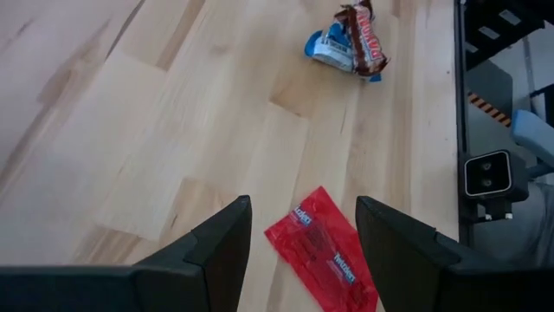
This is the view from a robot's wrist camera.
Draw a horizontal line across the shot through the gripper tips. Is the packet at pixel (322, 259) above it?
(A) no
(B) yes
A

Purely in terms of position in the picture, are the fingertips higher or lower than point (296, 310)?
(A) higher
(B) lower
A

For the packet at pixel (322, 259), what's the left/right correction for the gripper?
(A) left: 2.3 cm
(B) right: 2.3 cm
B

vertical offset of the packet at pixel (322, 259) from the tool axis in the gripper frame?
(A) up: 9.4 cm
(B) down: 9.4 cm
B

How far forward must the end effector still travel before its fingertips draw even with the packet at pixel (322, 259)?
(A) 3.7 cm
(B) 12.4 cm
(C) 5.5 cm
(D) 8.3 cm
D

